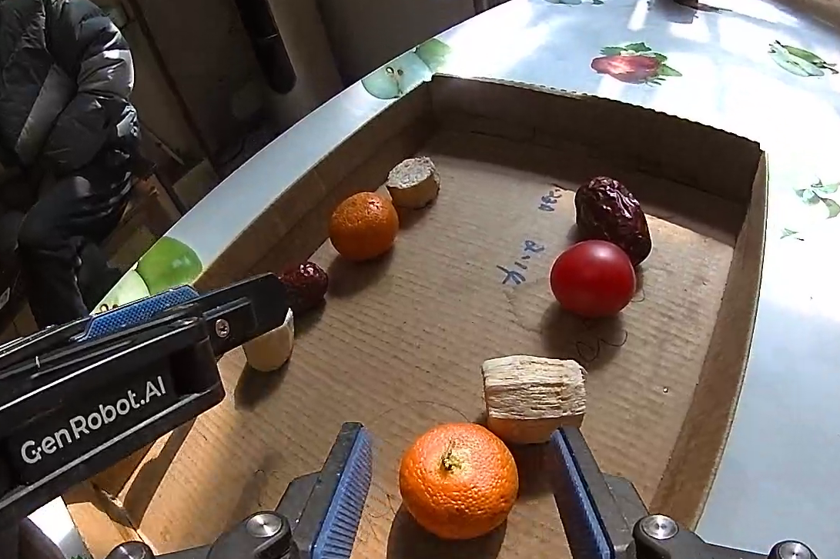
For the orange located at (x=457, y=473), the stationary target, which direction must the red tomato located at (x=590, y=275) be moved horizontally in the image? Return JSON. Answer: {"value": "left"}
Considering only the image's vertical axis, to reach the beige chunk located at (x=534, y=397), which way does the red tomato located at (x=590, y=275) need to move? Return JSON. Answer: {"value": "down"}
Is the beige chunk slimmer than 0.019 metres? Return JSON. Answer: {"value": false}
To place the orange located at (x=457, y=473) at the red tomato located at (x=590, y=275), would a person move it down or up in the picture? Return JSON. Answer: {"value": "up"}
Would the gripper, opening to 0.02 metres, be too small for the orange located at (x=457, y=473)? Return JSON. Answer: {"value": true}
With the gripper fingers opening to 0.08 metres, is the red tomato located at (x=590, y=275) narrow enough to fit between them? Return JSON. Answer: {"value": true}
